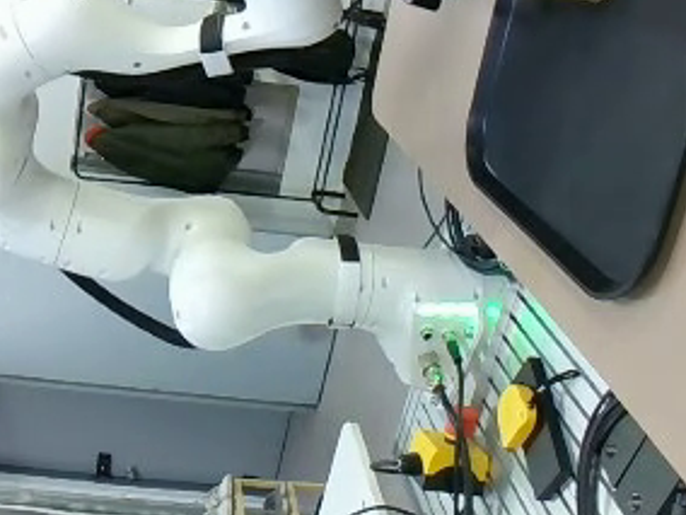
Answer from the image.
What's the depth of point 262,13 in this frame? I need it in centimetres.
From the lens, point 262,13 is about 82.3 centimetres away.
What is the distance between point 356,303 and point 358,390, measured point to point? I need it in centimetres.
Measured in 3D, the distance from point 356,303 to point 358,390 is 300.7 centimetres.
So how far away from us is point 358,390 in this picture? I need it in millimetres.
The z-distance from the camera to point 358,390 is 4006 millimetres.
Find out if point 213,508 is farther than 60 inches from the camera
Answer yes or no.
yes
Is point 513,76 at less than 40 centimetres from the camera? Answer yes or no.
no
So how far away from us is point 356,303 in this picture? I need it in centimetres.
From the lens, point 356,303 is about 105.2 centimetres away.
